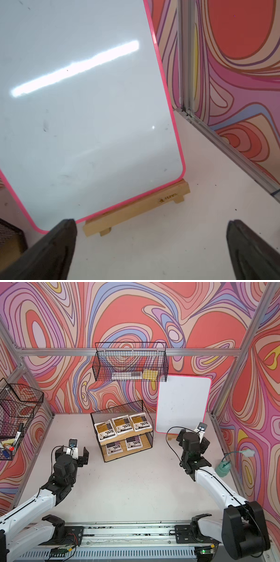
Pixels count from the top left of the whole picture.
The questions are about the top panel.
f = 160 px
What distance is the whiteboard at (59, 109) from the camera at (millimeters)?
247mm from the camera.
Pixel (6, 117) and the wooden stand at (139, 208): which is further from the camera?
the wooden stand at (139, 208)
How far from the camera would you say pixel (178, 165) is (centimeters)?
Around 29.6cm.
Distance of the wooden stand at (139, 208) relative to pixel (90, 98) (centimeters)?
Straight line: 19.5cm.
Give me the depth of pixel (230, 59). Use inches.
Looks like 13.5in.
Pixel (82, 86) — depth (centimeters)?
It's 24.4cm away.
